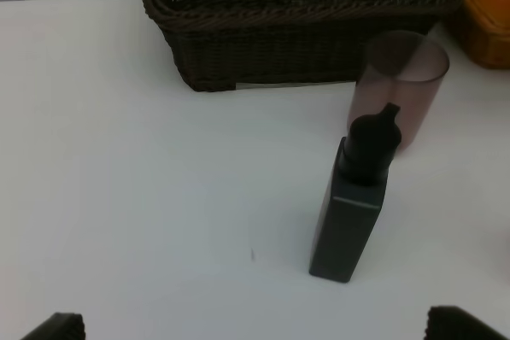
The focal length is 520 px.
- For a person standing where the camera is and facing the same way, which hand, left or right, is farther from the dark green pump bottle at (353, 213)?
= left
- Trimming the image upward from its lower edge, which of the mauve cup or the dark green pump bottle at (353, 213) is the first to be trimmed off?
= the dark green pump bottle
